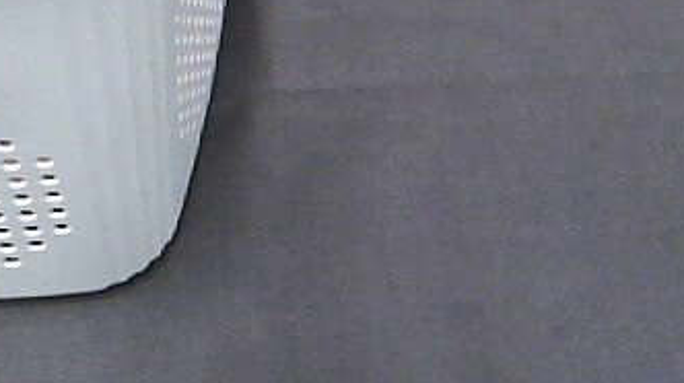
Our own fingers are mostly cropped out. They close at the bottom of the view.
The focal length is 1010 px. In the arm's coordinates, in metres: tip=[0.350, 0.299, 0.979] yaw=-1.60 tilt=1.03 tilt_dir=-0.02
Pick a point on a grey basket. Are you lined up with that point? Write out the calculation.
Grey basket: at (54, 132)
Going straight down, the gripper lands: below the picture
Gap right in the picture ≈ -0.072 m
Gap up in the picture ≈ 0.138 m
Picture right, in the arm's axes = (cos(yaw), sin(yaw)) = (cos(-1.60), sin(-1.60)) = (-0.029, -1.000)
Picture up, in the arm's axes = (-sin(yaw), cos(yaw)) = (1.000, -0.029)
Move = gap right × picture right + gap up × picture up = -0.072 × (-0.029, -1.000) + 0.138 × (1.000, -0.029) = (0.140, 0.068) m
Goal = tip + move = (0.350, 0.299) + (0.140, 0.068) = (0.490, 0.367) m
Length of the move = √(0.140² + 0.068²) = 0.156 m
Lined up (within 0.02 m)? 0.156 ≥ 0.02, so no
